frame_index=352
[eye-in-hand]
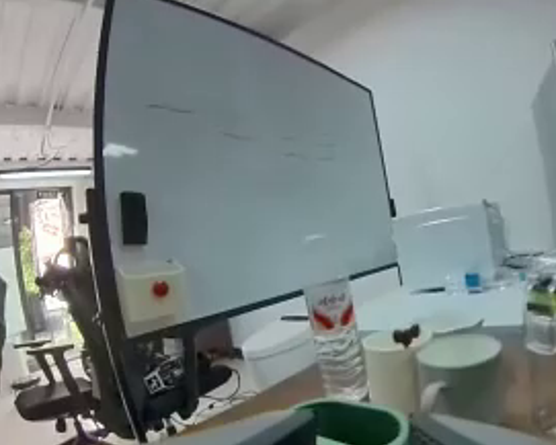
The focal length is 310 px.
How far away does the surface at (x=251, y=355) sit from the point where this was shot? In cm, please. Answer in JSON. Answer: {"answer_cm": 182.8}
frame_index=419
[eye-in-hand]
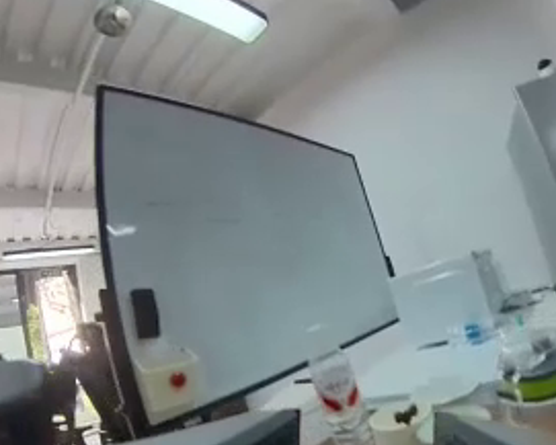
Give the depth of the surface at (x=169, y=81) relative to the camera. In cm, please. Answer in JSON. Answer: {"answer_cm": 261.7}
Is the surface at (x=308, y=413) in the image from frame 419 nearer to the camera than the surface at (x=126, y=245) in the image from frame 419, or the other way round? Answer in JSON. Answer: {"answer": "surface at (x=126, y=245) in the image from frame 419"}
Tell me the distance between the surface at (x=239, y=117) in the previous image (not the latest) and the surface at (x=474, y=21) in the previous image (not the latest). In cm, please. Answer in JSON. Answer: {"answer_cm": 158.1}
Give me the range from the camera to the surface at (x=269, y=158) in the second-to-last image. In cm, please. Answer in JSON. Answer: {"answer_cm": 100.7}
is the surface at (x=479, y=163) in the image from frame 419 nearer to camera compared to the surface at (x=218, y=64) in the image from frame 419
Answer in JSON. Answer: {"answer": true}
